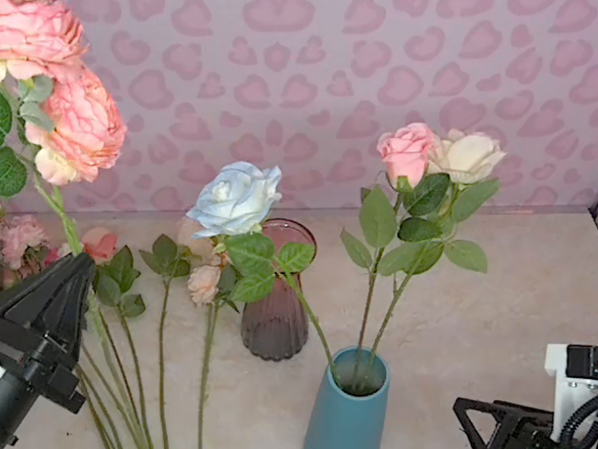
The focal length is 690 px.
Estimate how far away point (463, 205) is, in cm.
69.4
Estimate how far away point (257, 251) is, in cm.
64.3
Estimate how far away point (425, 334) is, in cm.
107.3
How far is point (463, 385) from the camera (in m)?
1.01
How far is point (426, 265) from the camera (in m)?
0.73
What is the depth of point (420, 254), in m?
0.73
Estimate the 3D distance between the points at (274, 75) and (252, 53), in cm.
5.0
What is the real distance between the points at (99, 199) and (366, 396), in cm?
68.9
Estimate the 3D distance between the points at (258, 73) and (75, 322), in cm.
67.6
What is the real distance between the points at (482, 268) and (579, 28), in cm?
50.0
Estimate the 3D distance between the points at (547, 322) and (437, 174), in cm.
52.4
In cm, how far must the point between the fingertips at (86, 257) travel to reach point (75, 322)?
4.8
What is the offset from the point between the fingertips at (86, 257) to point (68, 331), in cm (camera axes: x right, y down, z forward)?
-1.1, 5.4, -0.9
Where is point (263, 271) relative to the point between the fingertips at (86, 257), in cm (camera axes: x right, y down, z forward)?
13.6, 1.0, 14.8
